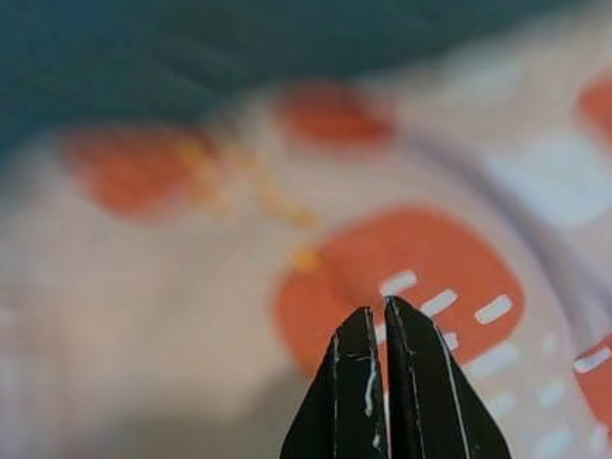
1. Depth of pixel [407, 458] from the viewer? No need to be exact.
approx. 3 inches
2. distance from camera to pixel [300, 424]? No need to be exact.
approx. 3 inches
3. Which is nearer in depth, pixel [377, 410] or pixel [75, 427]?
pixel [377, 410]
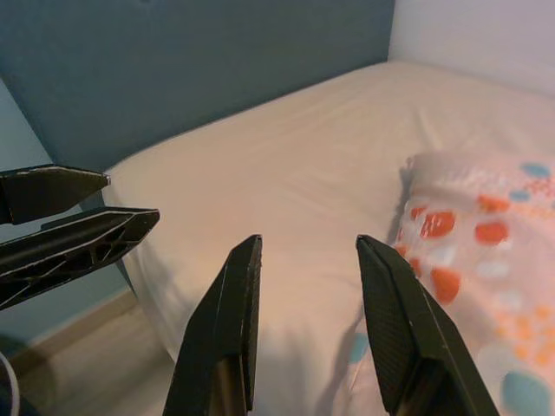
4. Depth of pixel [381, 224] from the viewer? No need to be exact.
approx. 19 inches
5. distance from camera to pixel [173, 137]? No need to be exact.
approx. 26 inches
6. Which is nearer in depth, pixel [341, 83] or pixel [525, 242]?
pixel [525, 242]
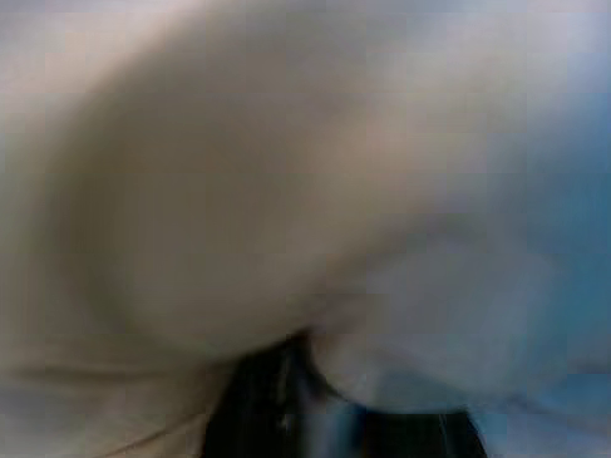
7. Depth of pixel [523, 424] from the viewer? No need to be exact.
approx. 3 inches
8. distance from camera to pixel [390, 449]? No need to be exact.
approx. 3 inches
